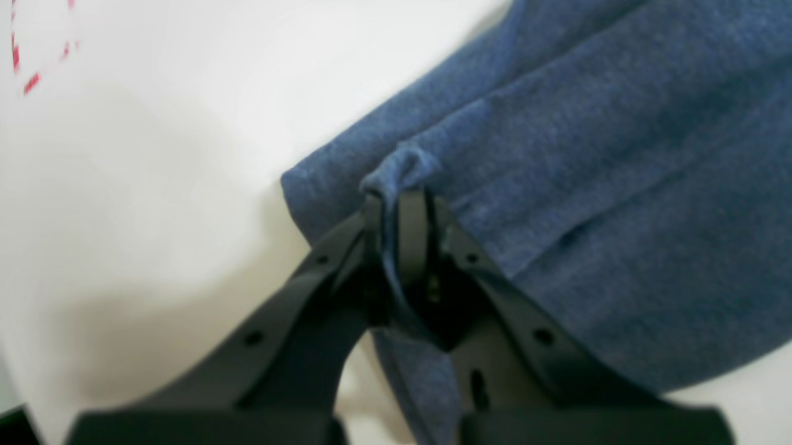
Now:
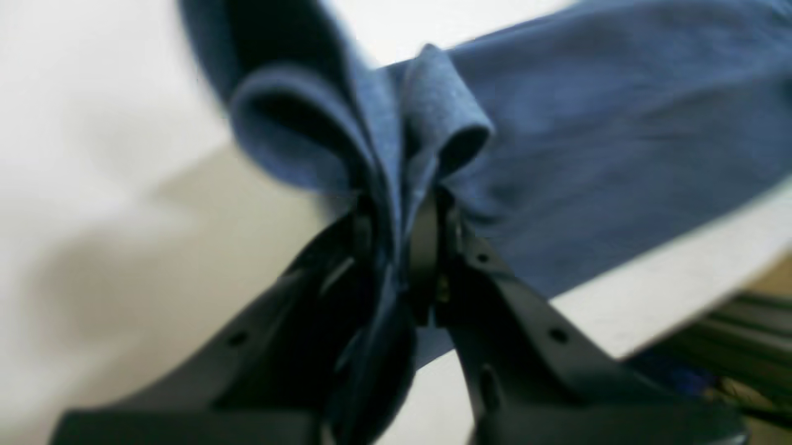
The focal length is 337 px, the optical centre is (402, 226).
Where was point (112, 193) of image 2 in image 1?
[235, 189]
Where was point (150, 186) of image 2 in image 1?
[269, 184]
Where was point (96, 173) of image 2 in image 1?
[222, 168]
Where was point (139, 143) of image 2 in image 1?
[260, 136]
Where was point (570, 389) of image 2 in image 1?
on the gripper
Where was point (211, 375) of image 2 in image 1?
on the gripper
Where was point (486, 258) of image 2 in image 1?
on the gripper
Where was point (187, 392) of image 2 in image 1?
on the gripper
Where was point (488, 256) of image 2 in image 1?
on the gripper
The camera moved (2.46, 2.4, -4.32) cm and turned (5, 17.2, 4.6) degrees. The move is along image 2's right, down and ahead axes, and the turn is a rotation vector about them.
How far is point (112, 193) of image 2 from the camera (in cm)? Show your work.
Same point in image 1: (235, 189)
Lens distortion: small
With the camera's turn undone = (235, 189) rotated by (-5, -17.2, -4.6) degrees = (81, 235)
Parallax in y = 235 - 193 = 42 px
Pixels from centre = 235 - 226 = 9 px
Depth = (focal length * move down - pixels from centre * move ahead) / parallax = (337 * 2.4 - 9 * (-4.32)) / 42 = (808.8 - (-38.88)) / 42 = 847.68 / 42 = 20.2 cm
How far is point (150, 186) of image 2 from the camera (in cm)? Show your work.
Same point in image 1: (269, 184)
Lens distortion: small
With the camera's turn undone = (269, 184) rotated by (-5, -17.2, -4.6) degrees = (131, 226)
Parallax in y = 226 - 186 = 40 px
Pixels from centre = 226 - 226 = 0 px
Depth = (focal length * move down - pixels from centre * move ahead) / parallax = (337 * 2.4 - 0 * (-4.32)) / 40 = (808.8 - 0) / 40 = 808.8 / 40 = 20.2 cm
